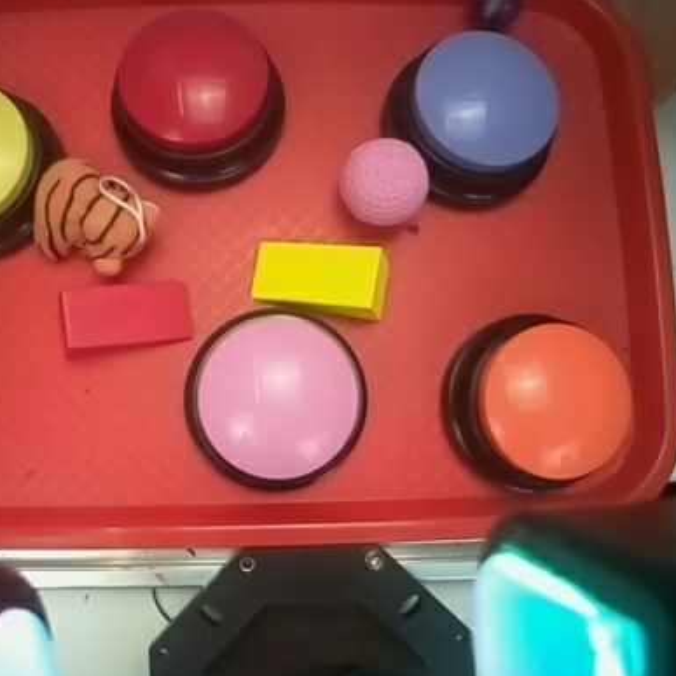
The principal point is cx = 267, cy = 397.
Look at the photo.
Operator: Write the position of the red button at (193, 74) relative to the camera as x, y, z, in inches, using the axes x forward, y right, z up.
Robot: (10.7, -1.4, 6.1)
